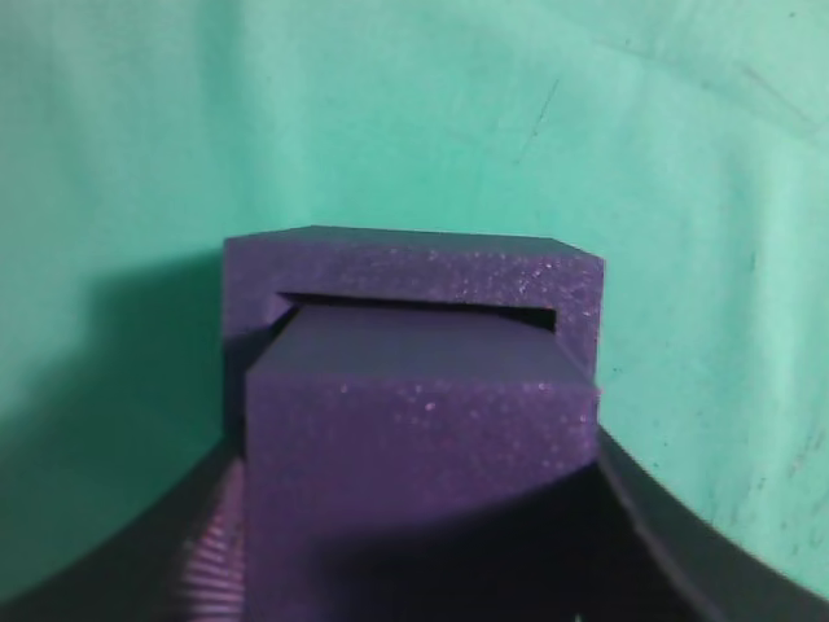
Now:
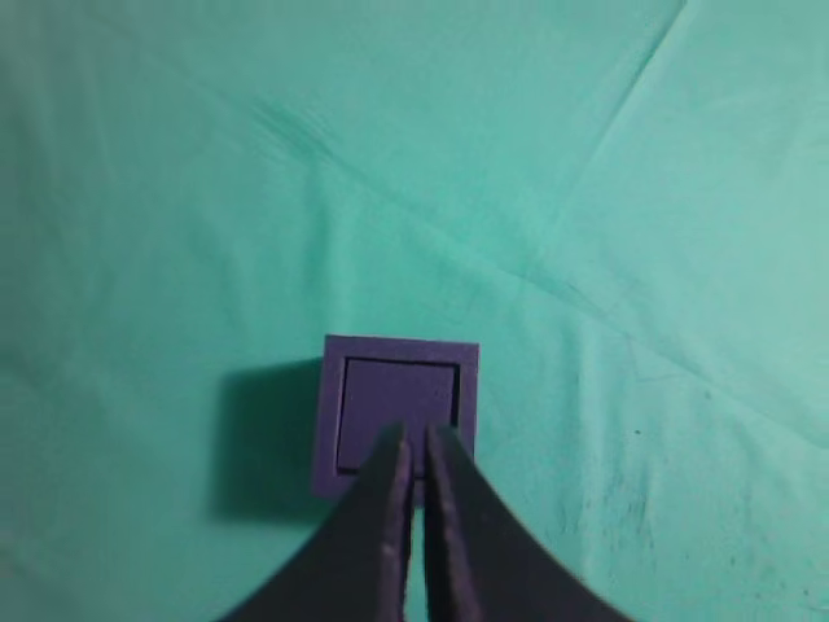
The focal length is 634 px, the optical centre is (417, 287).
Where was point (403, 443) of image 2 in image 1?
on the gripper
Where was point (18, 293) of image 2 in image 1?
out of view
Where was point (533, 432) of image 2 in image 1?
[661, 363]
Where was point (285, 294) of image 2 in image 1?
[173, 125]
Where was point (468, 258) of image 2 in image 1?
[532, 24]
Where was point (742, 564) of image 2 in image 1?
out of view
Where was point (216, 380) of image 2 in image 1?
[74, 294]
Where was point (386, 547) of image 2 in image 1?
on the gripper
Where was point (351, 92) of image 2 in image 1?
out of view
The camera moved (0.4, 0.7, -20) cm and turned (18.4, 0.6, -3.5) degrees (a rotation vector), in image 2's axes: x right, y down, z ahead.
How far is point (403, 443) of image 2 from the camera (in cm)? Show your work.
Same point in image 1: it moves with the camera, so can't triangulate
Depth by eye: about 10.5 cm
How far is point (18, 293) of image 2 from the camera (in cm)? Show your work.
Same point in image 1: out of view, so can't triangulate
Depth by eye: about 44.1 cm
